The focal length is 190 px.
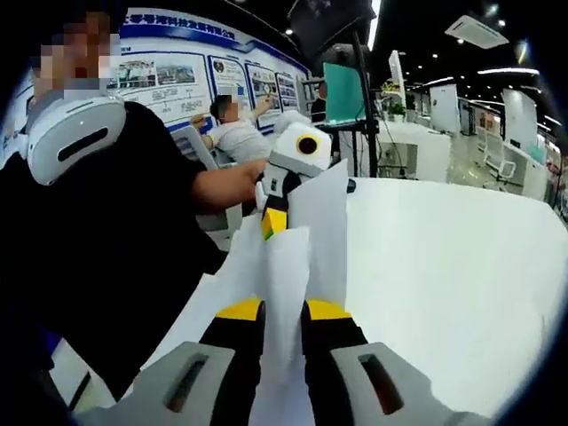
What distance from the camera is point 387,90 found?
2260mm

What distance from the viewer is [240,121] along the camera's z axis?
139.5cm

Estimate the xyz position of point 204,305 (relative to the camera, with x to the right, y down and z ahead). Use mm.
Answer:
(-106, 121, 215)

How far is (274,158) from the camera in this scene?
233 mm

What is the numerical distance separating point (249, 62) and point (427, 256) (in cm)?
302.9

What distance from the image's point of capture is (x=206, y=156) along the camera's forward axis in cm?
58.9

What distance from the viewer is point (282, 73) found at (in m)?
2.992

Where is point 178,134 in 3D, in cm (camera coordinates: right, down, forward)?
(-34.1, -26.7, 50.0)

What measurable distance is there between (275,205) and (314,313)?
121 millimetres

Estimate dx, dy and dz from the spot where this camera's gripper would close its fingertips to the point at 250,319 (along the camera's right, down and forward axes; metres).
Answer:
(-0.028, -0.003, -0.043)

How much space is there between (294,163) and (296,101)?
4315mm

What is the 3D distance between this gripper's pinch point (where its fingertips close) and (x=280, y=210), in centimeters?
8.6

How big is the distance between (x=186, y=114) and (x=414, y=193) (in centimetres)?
175.1

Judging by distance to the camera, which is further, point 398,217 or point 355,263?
point 398,217

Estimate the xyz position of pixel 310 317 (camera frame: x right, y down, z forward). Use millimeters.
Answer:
(14, 54, 88)

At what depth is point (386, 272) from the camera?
0.213 m

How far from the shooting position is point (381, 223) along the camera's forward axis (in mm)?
302

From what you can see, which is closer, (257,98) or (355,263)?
(355,263)

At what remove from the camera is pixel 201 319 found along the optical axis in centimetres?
19.5

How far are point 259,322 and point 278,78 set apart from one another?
12.604 feet

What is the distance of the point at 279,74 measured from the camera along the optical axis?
2.862m

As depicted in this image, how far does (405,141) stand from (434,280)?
1752mm

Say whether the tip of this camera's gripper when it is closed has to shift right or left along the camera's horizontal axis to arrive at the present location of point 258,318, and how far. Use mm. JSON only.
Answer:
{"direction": "left", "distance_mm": 24}

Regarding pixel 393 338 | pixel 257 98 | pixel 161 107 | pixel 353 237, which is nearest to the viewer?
pixel 393 338

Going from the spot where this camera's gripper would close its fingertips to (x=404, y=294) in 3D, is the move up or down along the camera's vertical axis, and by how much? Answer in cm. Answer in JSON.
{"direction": "down", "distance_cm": 3.9}

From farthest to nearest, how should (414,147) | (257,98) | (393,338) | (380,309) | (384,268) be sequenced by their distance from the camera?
1. (257,98)
2. (414,147)
3. (384,268)
4. (380,309)
5. (393,338)

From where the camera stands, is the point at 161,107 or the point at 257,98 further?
the point at 257,98
